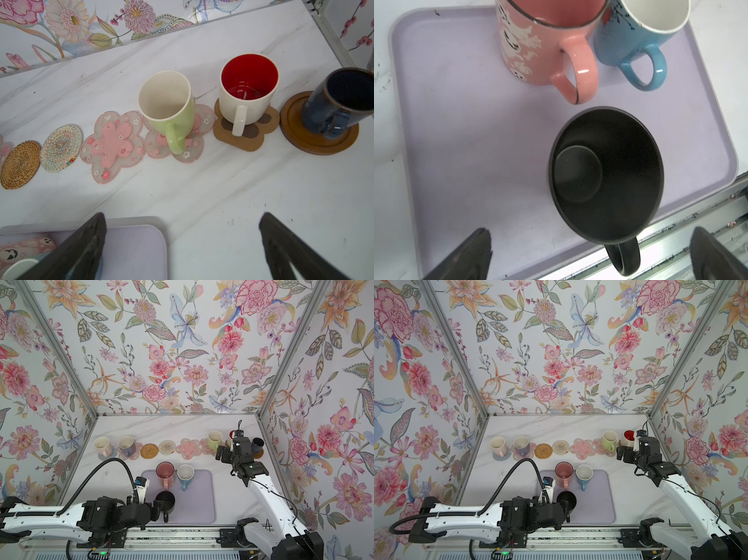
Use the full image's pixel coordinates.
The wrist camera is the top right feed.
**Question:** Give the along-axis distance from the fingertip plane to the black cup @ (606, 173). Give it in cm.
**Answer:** 13.2

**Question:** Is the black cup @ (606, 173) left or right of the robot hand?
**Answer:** right

